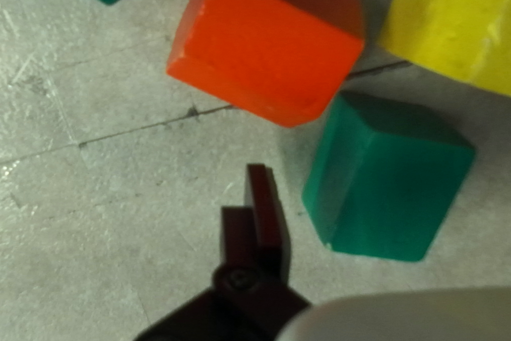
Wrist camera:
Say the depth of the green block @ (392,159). The green block @ (392,159) is at a depth of 14.7 cm.
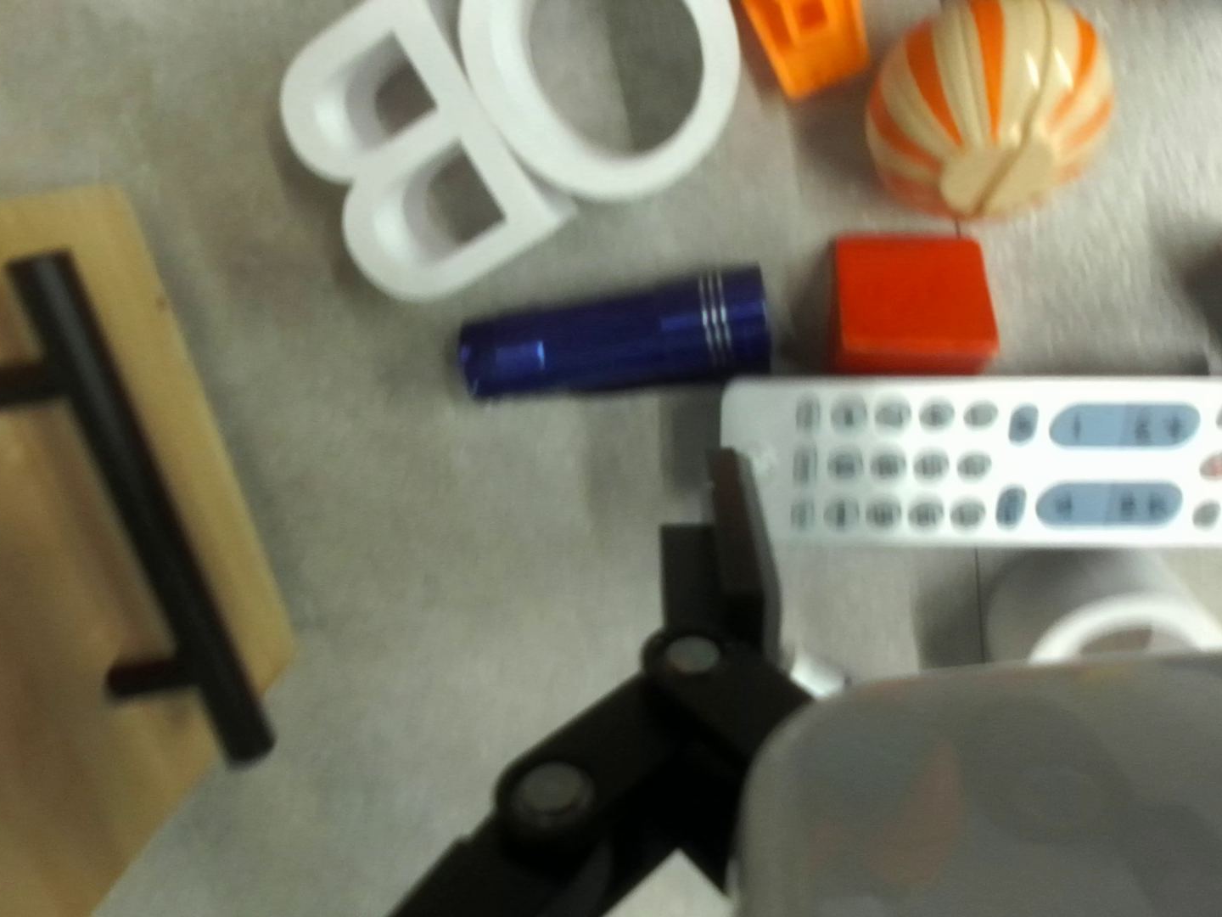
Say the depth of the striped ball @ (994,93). The striped ball @ (994,93) is at a depth of 20.4 cm.
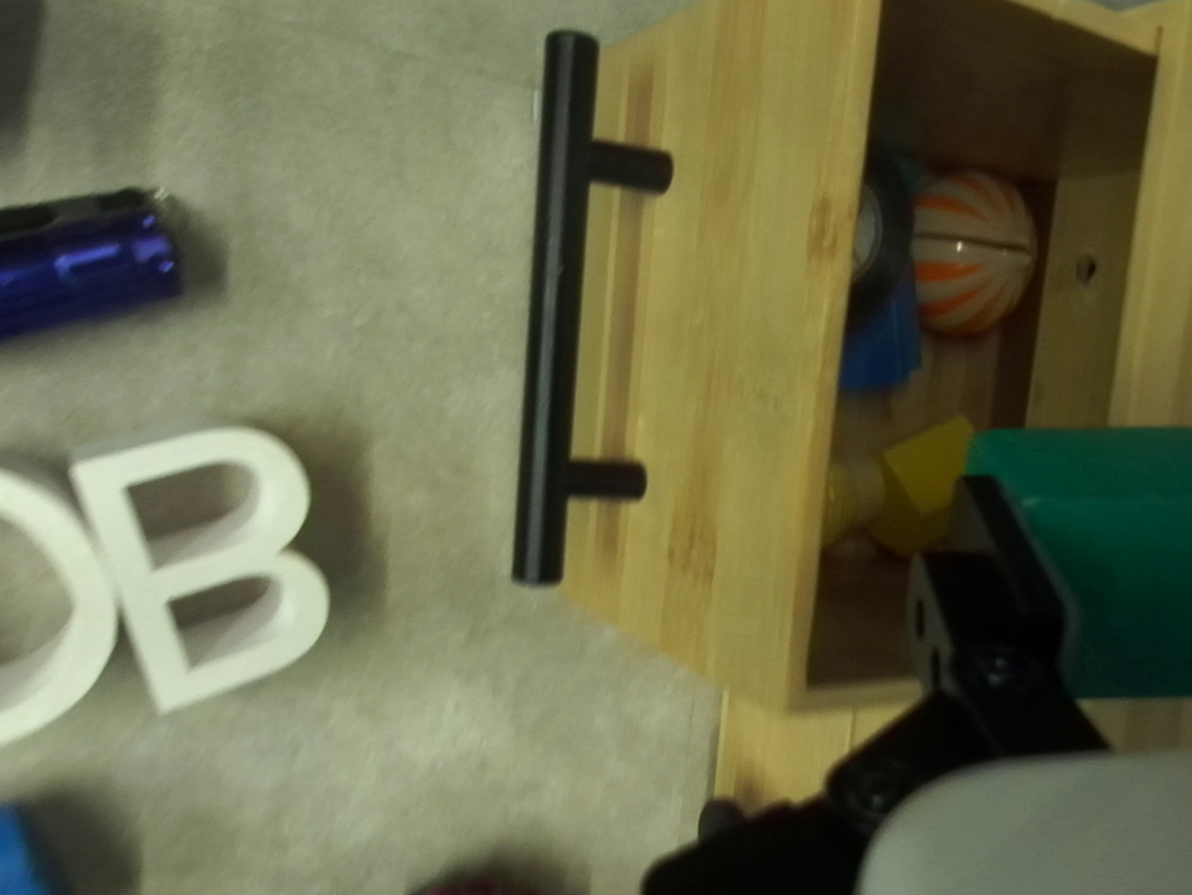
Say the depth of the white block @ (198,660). The white block @ (198,660) is at a depth of 25.7 cm.
